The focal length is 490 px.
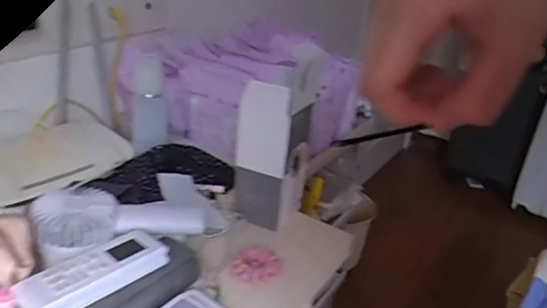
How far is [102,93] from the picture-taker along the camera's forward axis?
2.494ft

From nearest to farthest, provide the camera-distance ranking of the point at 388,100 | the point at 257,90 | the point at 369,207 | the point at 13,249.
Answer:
the point at 388,100 < the point at 13,249 < the point at 257,90 < the point at 369,207

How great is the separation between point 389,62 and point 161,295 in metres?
0.33

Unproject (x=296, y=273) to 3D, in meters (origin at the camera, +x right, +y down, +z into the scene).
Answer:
(0.030, 0.155, 0.637)

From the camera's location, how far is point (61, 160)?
66.0cm

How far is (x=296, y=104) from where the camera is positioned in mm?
561

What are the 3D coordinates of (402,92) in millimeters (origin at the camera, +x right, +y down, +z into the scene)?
(58, -27, 220)

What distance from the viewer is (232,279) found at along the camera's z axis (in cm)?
51.9

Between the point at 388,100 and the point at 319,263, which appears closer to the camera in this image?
the point at 388,100

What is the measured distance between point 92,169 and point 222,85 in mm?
216

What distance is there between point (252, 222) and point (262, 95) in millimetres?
175

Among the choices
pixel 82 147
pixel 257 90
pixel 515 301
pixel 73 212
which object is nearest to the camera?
pixel 73 212

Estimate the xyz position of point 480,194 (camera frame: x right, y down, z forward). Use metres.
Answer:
(1.110, 0.217, 2.642)

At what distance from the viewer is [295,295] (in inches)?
24.56

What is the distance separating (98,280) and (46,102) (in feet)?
1.47

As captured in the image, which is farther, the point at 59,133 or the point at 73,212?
the point at 59,133

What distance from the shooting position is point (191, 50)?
0.96m

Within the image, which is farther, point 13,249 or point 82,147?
point 82,147

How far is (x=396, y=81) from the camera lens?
0.22 meters

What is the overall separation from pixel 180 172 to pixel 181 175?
0.041 feet

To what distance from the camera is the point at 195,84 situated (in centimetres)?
75.1

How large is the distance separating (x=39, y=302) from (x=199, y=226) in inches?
6.61

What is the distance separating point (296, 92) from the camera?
55.4 centimetres
